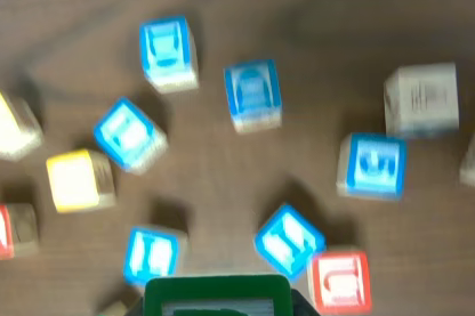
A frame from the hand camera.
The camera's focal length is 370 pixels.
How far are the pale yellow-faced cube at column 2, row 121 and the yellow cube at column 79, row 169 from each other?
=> around 64 mm
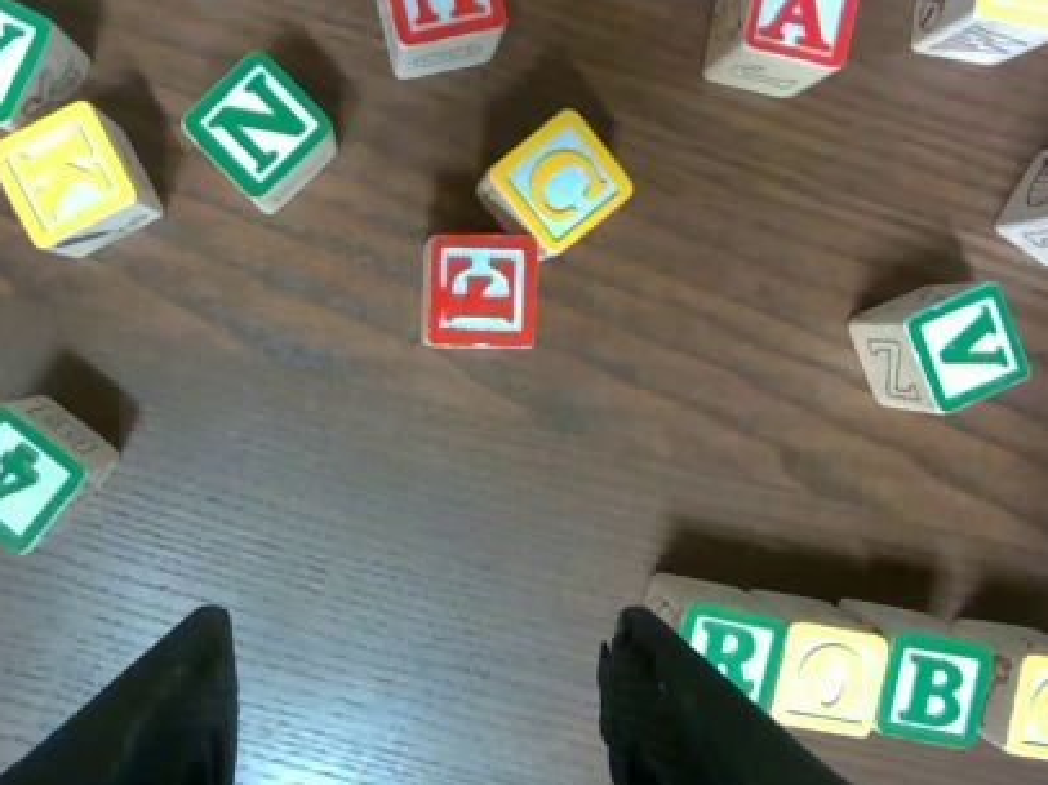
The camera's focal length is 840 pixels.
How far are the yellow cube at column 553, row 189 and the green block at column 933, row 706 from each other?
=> around 182 mm
